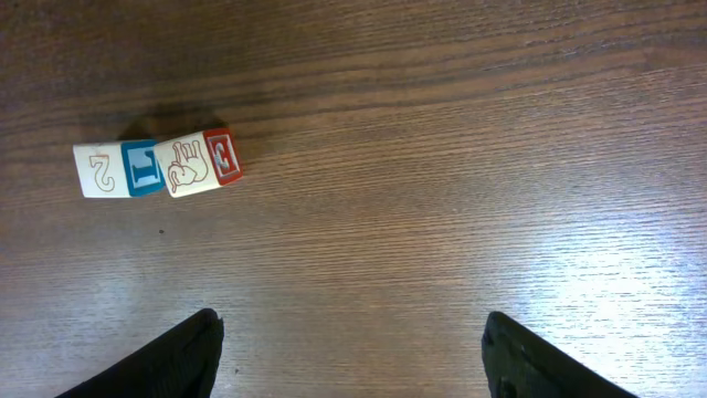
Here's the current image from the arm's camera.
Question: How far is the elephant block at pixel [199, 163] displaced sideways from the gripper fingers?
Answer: 0.079 metres left.

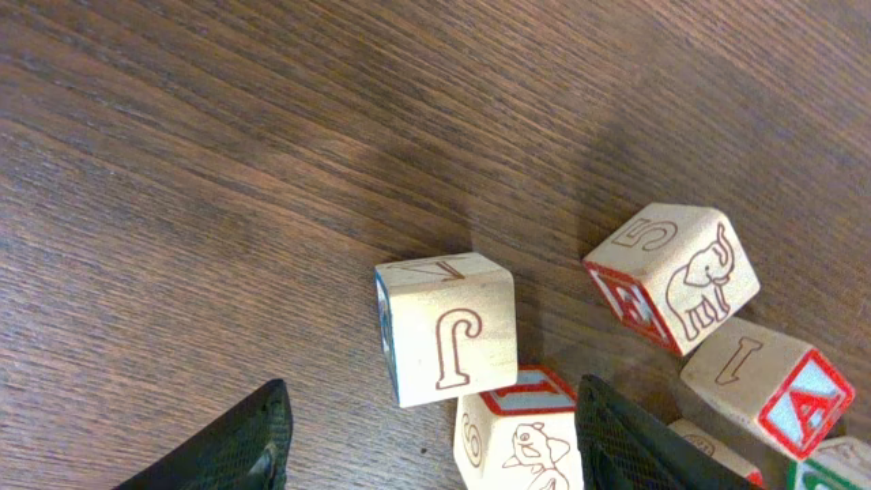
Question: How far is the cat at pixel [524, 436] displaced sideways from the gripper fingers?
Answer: 0.026 metres right.

